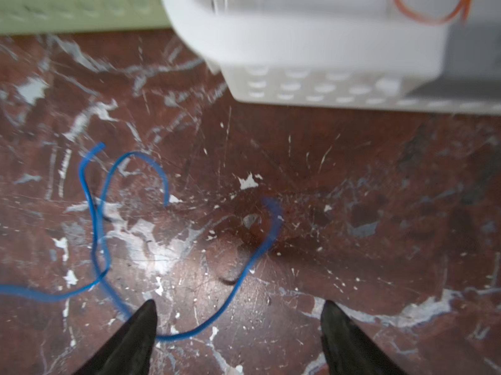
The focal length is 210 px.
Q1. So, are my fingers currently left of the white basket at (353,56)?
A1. yes

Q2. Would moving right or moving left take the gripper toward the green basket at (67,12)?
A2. left

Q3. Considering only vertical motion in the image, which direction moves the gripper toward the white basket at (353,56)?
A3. up

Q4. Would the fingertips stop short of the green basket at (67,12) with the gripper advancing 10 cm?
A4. no

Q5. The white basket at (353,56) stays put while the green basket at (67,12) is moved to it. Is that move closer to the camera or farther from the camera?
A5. closer

